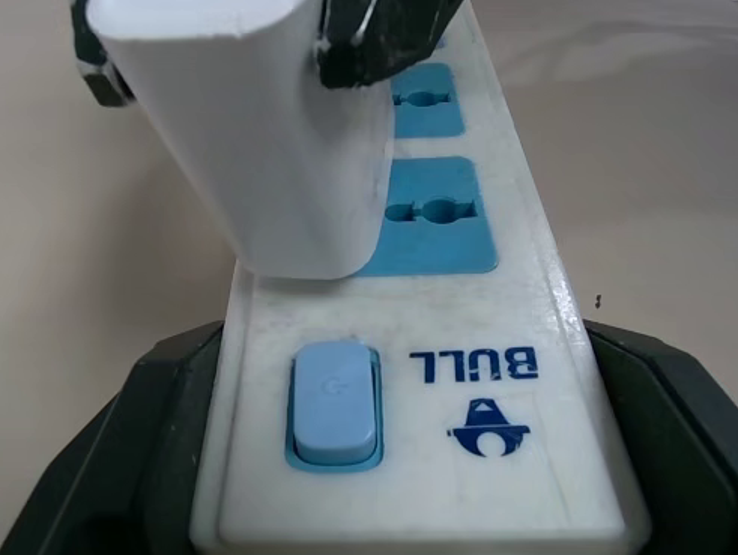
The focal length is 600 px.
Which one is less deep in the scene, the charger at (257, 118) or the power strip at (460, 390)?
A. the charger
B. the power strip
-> A.
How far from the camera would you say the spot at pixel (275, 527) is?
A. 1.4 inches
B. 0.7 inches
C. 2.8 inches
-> C.
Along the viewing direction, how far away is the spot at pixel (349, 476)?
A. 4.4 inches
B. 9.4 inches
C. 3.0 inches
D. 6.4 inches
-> C.
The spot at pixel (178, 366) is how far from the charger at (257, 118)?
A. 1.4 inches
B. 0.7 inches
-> A.
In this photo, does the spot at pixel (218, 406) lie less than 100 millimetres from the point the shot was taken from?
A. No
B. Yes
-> B.
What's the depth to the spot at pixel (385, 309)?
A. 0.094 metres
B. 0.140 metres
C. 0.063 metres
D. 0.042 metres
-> A.
